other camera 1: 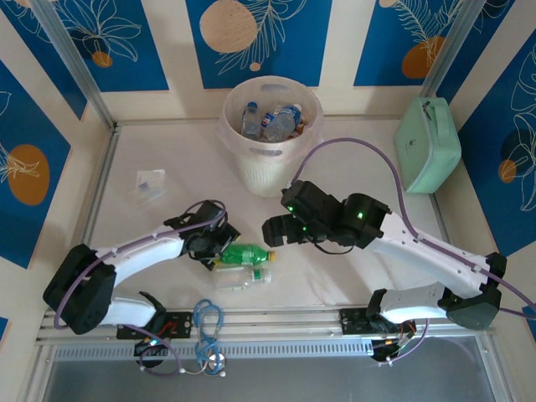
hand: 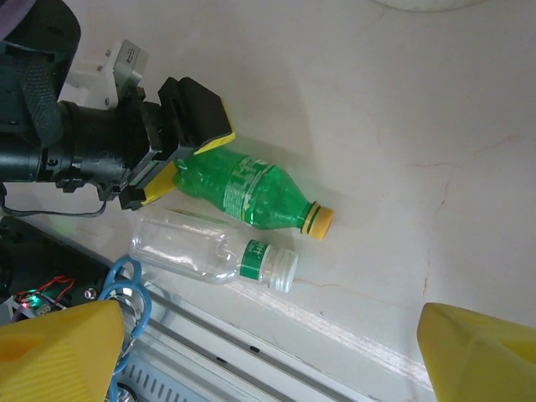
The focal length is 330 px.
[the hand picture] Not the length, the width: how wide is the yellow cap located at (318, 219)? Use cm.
~2.2 centimetres
